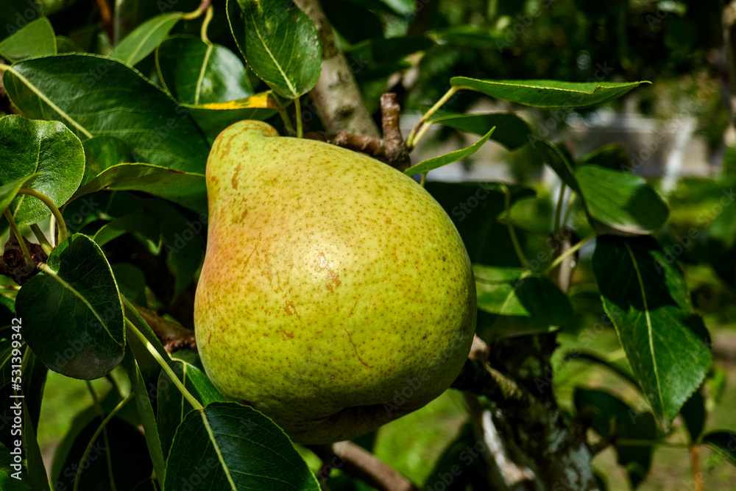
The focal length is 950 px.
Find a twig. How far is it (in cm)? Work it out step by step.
Location: (373, 143)
Edges: (305, 137), (402, 138)
Size in pixels = √((402 - 305)² + (138 - 137)²) = 97 px
Physical size ≈ 3.2 cm
Depth = focal length × physical size / size in pixels = 950 × 3.2 / 97 = 31.3 cm
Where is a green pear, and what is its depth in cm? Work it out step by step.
Location: (327, 286)
Edges: (236, 123), (400, 414)
Size in pixels = √((400 - 236)² + (414 - 123)²) = 334 px
Physical size ≈ 9.2 cm
Depth = focal length × physical size / size in pixels = 950 × 9.2 / 334 = 26.2 cm
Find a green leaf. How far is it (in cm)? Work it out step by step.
Location: (548, 91)
Edges: (450, 82), (647, 82)
Size in pixels = 647 - 450 = 197 px
Physical size ≈ 5.9 cm
Depth = focal length × physical size / size in pixels = 950 × 5.9 / 197 = 28.5 cm
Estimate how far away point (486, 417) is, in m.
0.38
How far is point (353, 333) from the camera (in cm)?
24.9
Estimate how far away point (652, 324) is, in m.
0.34
